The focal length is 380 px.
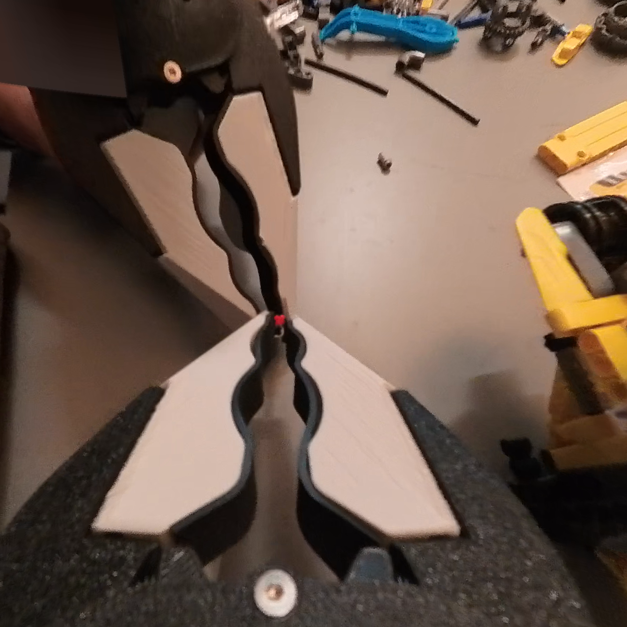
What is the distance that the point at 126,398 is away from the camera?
173 mm

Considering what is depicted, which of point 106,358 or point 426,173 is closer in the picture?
point 106,358

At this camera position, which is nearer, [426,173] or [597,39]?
[426,173]

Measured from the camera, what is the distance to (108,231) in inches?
8.61

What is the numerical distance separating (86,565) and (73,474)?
0.02 metres

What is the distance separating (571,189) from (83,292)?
289mm

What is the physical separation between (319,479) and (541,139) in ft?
0.92

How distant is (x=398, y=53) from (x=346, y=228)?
16.2 centimetres

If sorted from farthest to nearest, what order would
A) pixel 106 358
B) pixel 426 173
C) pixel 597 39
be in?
pixel 597 39 → pixel 426 173 → pixel 106 358

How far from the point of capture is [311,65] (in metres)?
0.29

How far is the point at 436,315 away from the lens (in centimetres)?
20.4

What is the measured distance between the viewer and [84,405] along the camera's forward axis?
17.0 centimetres

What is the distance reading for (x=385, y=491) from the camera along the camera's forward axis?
0.224ft

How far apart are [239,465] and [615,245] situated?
0.15 meters

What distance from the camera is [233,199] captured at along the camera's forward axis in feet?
0.58

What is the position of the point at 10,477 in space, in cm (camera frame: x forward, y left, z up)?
(15.3, 13.8, -7.5)

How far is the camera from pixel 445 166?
25.3 centimetres

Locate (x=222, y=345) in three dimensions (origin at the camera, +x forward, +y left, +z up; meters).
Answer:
(0.110, 0.028, -0.010)

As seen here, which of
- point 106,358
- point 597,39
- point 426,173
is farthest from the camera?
point 597,39

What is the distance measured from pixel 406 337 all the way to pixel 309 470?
0.14m

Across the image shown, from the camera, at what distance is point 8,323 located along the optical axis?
0.19 meters

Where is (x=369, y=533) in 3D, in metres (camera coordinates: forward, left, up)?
(0.062, -0.009, -0.038)
